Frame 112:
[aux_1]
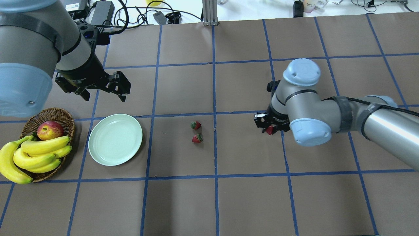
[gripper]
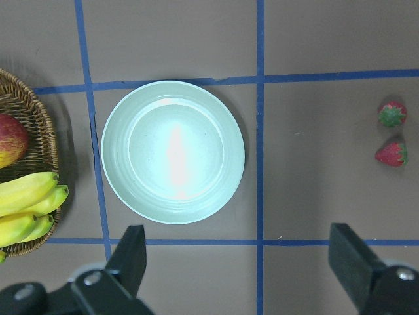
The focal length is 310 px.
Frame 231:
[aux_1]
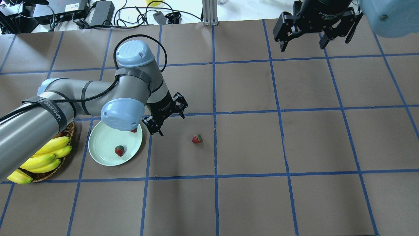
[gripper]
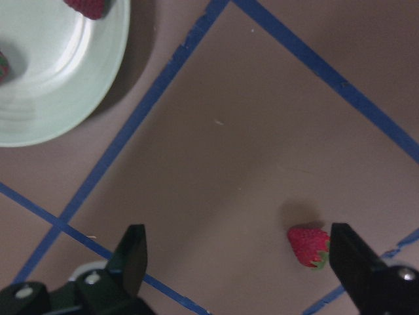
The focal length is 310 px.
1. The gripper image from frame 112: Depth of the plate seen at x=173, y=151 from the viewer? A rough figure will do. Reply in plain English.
Maybe 0.43 m.
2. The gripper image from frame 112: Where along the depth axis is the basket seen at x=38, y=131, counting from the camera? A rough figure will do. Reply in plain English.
The basket seen at x=38, y=131 sits about 0.44 m away.
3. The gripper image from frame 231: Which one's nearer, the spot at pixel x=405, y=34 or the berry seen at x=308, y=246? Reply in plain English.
The spot at pixel x=405, y=34 is closest.
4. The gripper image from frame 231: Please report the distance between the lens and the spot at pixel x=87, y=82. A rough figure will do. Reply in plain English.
Estimated at 0.21 m.
